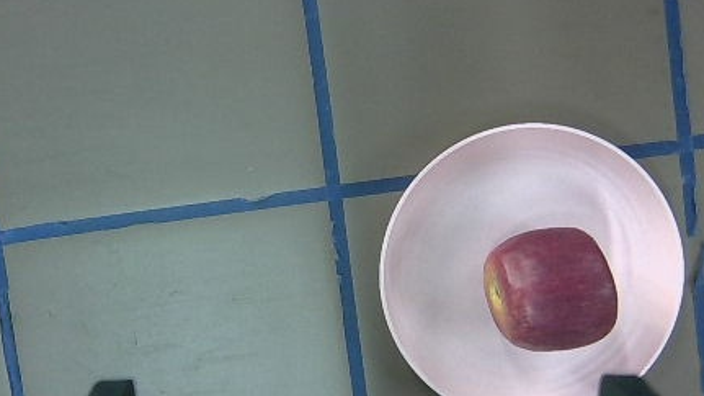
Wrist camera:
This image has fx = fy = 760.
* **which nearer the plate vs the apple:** the apple
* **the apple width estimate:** 77 mm
